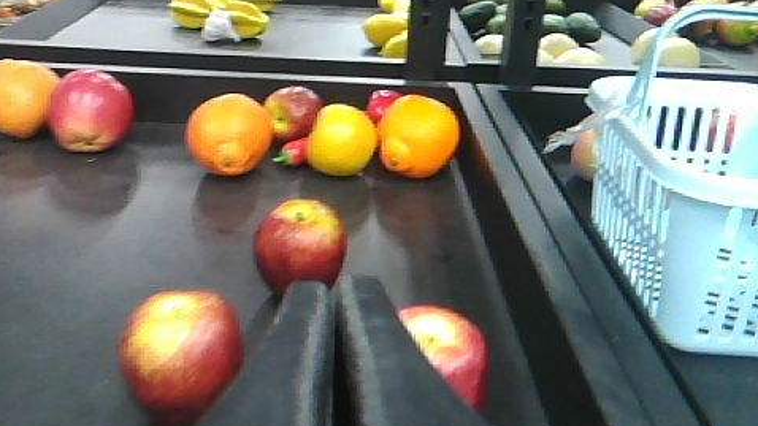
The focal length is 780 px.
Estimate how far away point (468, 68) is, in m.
1.12
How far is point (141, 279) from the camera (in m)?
0.67
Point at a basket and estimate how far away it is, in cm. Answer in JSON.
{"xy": [727, 186], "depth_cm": 52.3}
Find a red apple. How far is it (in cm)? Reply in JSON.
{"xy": [452, 342], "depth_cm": 48.0}
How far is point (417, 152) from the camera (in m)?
0.86
